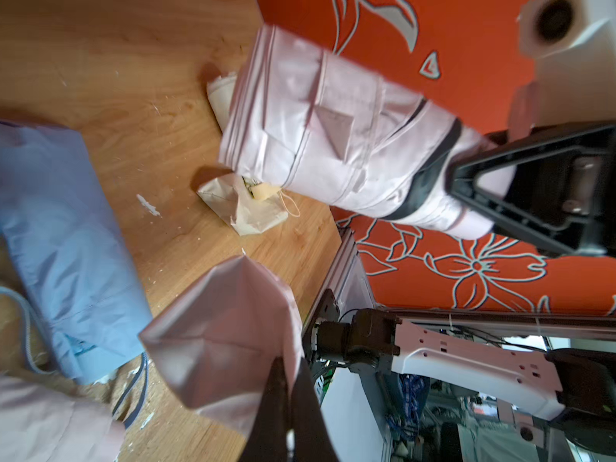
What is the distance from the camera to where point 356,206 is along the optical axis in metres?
0.152

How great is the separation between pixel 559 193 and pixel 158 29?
0.401m

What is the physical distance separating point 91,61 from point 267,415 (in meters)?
0.311

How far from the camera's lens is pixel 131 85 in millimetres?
252

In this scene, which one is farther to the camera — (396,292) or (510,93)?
(396,292)

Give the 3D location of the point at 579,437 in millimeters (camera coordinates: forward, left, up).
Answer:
(345, -327, -235)

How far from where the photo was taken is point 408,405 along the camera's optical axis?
77.7cm

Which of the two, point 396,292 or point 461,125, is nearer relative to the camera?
point 461,125

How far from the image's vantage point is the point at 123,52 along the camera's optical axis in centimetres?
24.8

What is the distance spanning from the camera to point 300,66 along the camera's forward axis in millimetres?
117

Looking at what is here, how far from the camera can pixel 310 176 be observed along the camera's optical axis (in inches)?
5.30

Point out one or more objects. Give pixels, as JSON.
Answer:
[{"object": "pink sleeve", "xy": [228, 320]}]

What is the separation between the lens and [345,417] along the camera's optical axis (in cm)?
57.2

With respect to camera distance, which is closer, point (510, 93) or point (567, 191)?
point (567, 191)

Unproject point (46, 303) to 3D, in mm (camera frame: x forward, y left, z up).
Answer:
(155, 167, -44)

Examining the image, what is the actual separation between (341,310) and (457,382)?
0.836 feet

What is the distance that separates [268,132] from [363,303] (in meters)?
0.683

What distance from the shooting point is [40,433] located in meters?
0.141
